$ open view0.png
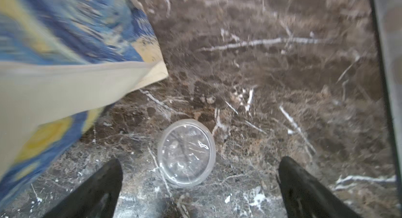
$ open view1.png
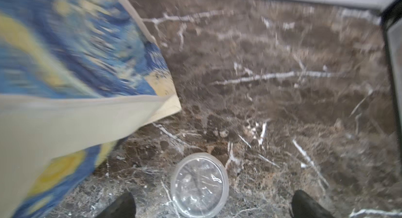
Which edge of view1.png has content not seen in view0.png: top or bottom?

top

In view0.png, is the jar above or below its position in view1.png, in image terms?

above

